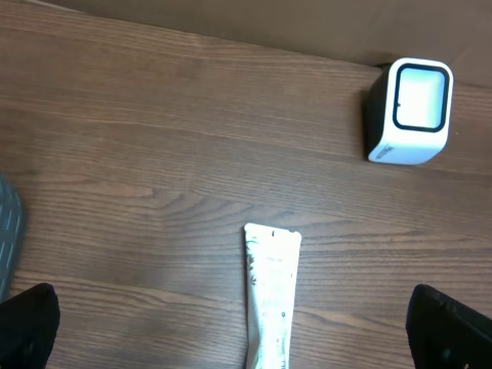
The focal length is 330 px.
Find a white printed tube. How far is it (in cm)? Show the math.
Position in the image: (273, 242)
Opposite edges: (248, 296), (294, 296)
Apparent span = 294 - 248 = 46 px
True span ~ 5.5 cm
Depth = focal length * true span / apparent span = 330 * 5.5 / 46 = 39.5 cm
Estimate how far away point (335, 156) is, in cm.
47.7
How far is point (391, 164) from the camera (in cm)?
48.3
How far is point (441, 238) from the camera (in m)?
0.458
